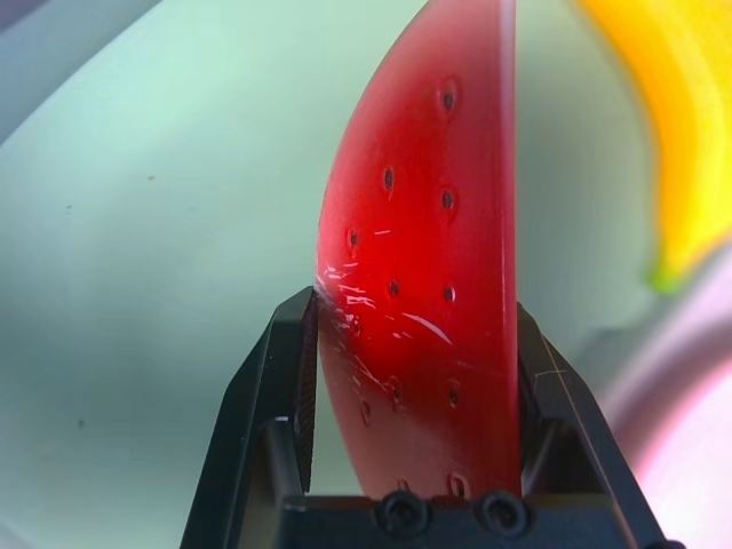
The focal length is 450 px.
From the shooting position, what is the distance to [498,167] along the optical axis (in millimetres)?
71

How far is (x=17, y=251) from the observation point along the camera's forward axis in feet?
0.433

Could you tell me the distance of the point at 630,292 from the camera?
175mm

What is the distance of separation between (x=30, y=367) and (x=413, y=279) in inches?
4.69

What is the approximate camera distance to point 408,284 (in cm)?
9.2

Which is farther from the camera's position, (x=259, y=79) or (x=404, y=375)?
(x=259, y=79)

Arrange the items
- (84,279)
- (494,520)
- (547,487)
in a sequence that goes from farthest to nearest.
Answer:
1. (84,279)
2. (547,487)
3. (494,520)

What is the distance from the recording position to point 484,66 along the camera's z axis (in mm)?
70

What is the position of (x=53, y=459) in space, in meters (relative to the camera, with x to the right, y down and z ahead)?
(-0.092, 0.055, 0.133)

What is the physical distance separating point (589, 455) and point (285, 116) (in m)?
0.127

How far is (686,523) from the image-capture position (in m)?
0.175

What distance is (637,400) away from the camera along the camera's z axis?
0.177 metres

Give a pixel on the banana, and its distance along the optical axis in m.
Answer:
(684, 114), 0.160 m

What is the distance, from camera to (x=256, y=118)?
146mm

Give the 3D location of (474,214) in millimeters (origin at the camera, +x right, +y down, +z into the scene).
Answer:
(19, -10, 75)

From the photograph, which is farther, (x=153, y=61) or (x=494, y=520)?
(x=153, y=61)

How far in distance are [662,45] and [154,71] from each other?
170mm

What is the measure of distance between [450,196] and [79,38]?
130 millimetres
